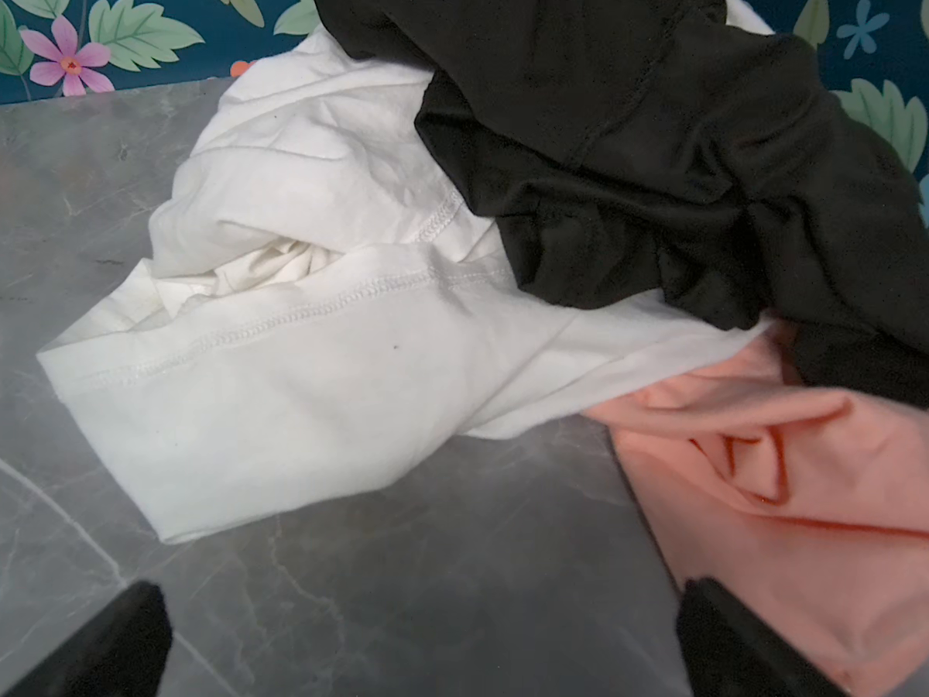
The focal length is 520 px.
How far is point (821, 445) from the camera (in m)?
0.147
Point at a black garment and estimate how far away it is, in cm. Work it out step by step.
Pixel: (652, 142)
Edges: (504, 239), (756, 35)
Apparent size = sqrt((756 - 504)**2 + (239 - 35)**2) = 324 px
True size ~ 11.7 cm
Distance = focal length * true size / apparent size = 520 * 11.7 / 324 = 18.8 cm
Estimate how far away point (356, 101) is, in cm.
21.2
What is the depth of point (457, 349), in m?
0.172
